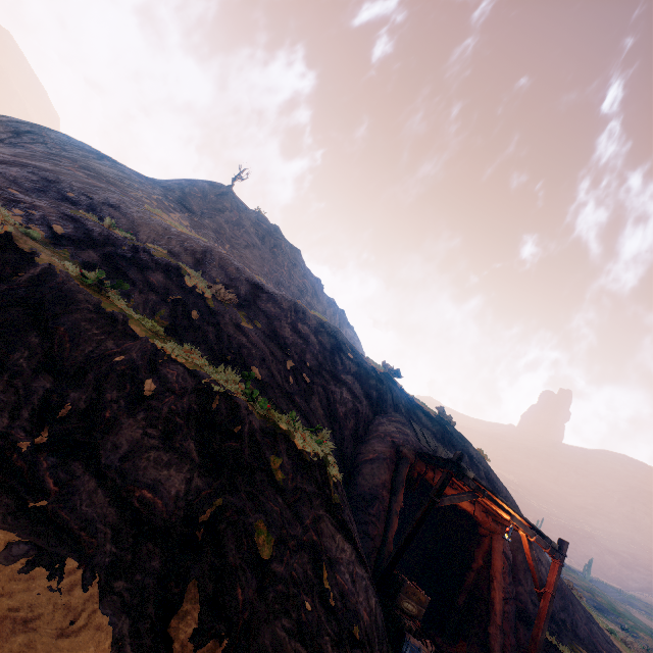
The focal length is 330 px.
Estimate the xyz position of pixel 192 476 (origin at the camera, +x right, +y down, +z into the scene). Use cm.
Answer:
(-186, 209, 454)

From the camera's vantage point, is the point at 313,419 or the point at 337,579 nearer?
the point at 337,579

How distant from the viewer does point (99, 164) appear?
78.7 ft

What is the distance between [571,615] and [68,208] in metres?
24.1

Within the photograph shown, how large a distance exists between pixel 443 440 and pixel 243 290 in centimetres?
1152

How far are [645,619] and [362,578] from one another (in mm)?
66346

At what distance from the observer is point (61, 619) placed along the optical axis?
8.86 ft

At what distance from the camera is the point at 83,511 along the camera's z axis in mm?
3604

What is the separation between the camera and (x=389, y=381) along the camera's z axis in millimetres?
16406

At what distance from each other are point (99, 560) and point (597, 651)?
17.8 metres

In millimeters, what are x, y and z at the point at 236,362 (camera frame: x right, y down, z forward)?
(-2580, 1035, 9328)

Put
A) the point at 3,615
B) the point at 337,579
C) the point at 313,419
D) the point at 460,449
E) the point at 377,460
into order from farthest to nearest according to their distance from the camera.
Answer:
1. the point at 460,449
2. the point at 377,460
3. the point at 313,419
4. the point at 337,579
5. the point at 3,615

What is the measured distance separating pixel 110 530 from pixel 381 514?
837cm

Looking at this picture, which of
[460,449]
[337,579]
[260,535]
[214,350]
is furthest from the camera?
[460,449]

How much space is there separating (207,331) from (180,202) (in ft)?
88.1

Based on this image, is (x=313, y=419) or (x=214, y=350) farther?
(x=313, y=419)

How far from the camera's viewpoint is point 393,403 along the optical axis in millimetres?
14586

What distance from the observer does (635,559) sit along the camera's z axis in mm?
76750

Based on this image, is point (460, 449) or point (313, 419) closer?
point (313, 419)

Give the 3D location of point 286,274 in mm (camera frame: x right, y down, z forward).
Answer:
(-4667, -5967, 37812)

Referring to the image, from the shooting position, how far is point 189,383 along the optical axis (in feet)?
19.7

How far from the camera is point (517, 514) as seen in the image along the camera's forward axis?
33.8 ft

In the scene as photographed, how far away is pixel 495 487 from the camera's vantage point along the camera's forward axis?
15250mm
